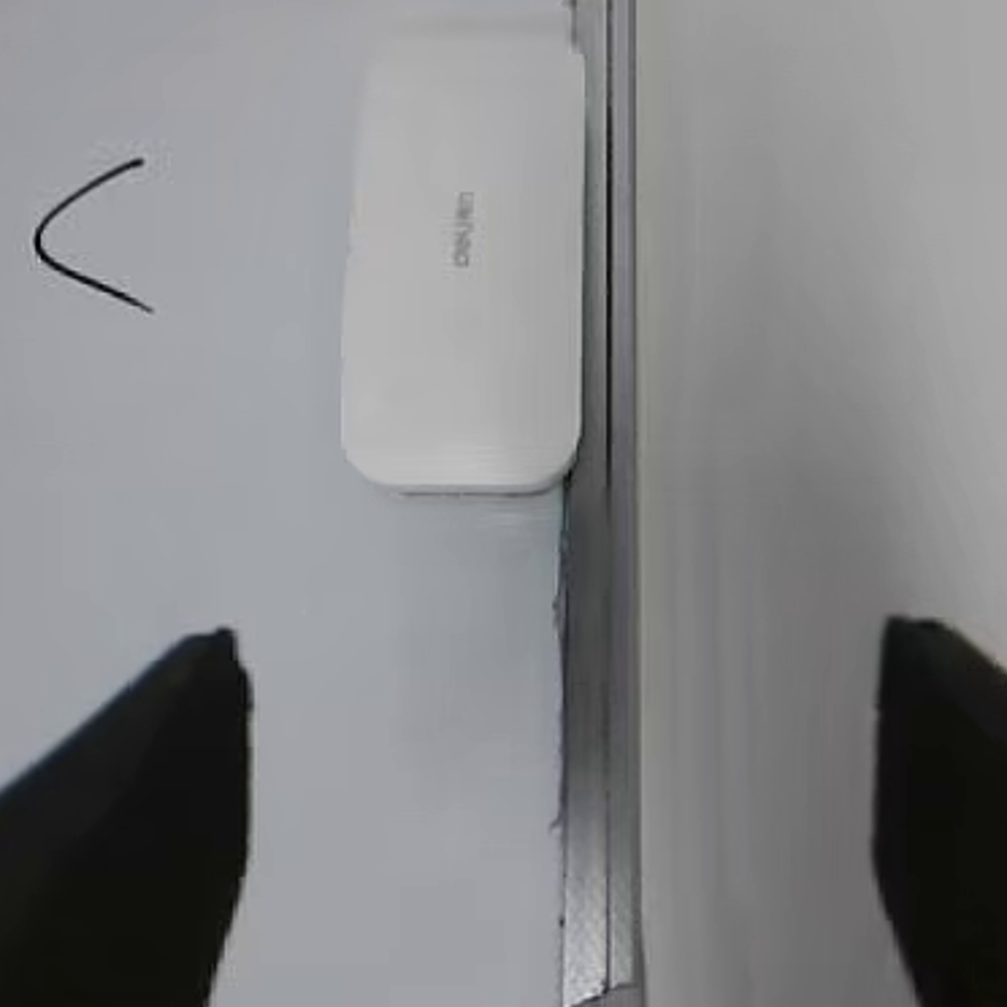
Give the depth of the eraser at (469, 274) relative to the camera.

About 13.8 in

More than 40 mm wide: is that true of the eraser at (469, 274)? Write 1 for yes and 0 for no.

1

